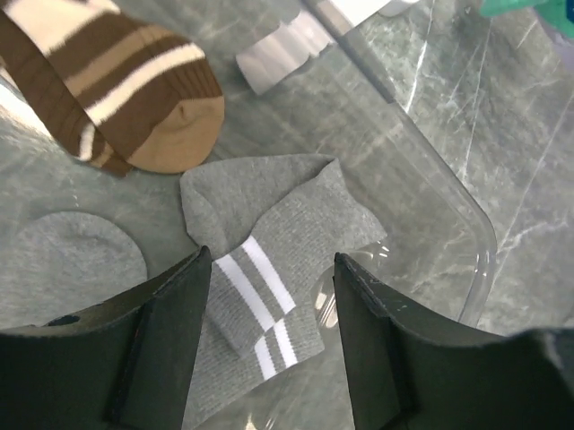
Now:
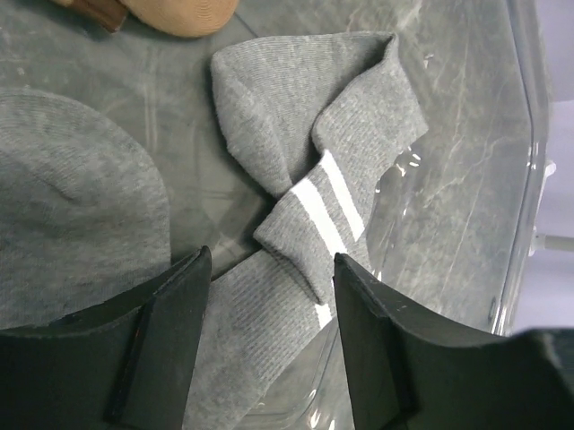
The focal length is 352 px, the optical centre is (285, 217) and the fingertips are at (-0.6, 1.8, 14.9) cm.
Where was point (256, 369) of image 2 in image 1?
[197, 401]
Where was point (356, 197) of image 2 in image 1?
[291, 277]
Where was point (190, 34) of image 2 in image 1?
[174, 172]
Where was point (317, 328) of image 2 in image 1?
[260, 378]
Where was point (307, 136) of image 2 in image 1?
[252, 225]
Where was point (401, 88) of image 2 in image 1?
[339, 198]
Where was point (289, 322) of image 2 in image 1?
[231, 370]
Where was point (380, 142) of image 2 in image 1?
[327, 239]
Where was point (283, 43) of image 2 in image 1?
[245, 162]
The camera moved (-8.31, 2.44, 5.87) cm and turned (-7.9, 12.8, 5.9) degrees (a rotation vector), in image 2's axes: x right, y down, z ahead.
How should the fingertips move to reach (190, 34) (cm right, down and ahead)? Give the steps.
Same point in image 1: (174, 172)
Lens distortion: small
Without the rotation = (174, 172) rotated by (7.9, -12.8, -5.9) degrees = (67, 131)
Parallax in x = 67 − 190 = -123 px
Pixels from centre = 67 − 285 = -218 px
Depth = (focal length × move right − pixels from centre × move ahead) / parallax = (352 × (-8.31) − (-218) × 5.87) / (-123) = (-2925.12 − (-1279.66)) / (-123) = -1645.46 / (-123) = 13.4 cm
Right of the camera = (x − centre x) × depth / focal length = (190 − 285) × 13.4 / 352 = -3.6 cm
Down from the camera = (y − centre y) × depth / focal length = (34 − 217) × 13.4 / 352 = -7.0 cm
From the fingertips = (right, down, depth) − fingertips = (-3.6, -7.0, 13.4) − (-0.6, 1.8, 14.9) = (-3.0, -8.8, -1.5) cm
Would the fingertips close on that exact spot? no
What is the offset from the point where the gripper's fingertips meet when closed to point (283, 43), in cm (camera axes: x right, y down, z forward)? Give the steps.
Same point in image 1: (245, 162)
Lens distortion: small
Without the rotation = (245, 162) rotated by (7.9, -12.8, -5.9) degrees = (150, 115)
Parallax in x = 150 − 283 = -133 px
Pixels from centre = 150 − 285 = -135 px
Depth = (focal length × move right − pixels from centre × move ahead) / parallax = (352 × (-8.31) − (-135) × 5.87) / (-133) = (-2925.12 − (-792.45)) / (-133) = -2132.67 / (-133) = 16.0 cm
Right of the camera = (x − centre x) × depth / focal length = (283 − 285) × 16.0 / 352 = -0.1 cm
Down from the camera = (y − centre y) × depth / focal length = (43 − 217) × 16.0 / 352 = -7.9 cm
From the fingertips = (right, down, depth) − fingertips = (-0.1, -7.9, 16.0) − (-0.6, 1.8, 14.9) = (0.5, -9.7, 1.1) cm
Would the fingertips close on that exact spot? no
